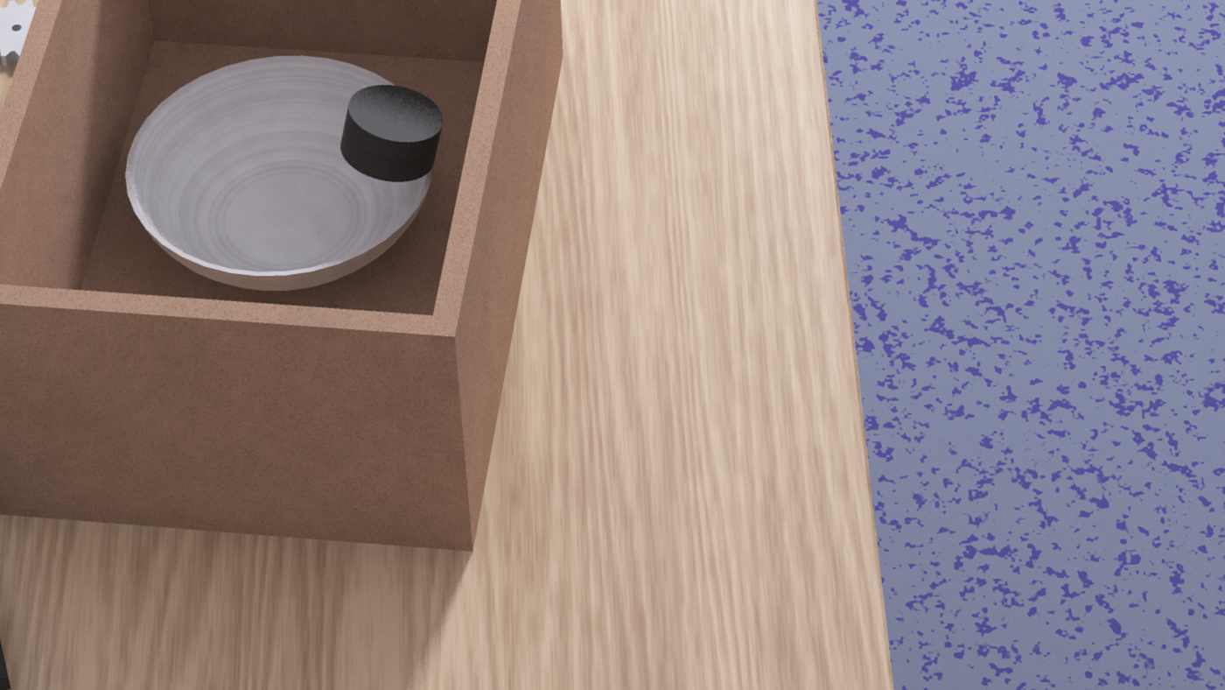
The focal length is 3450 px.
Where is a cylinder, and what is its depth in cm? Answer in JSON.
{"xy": [391, 133], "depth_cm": 190.5}
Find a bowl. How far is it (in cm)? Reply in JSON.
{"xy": [265, 177], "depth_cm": 200.1}
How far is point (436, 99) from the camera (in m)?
2.047
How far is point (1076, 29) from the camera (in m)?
3.088
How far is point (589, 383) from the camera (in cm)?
190.0
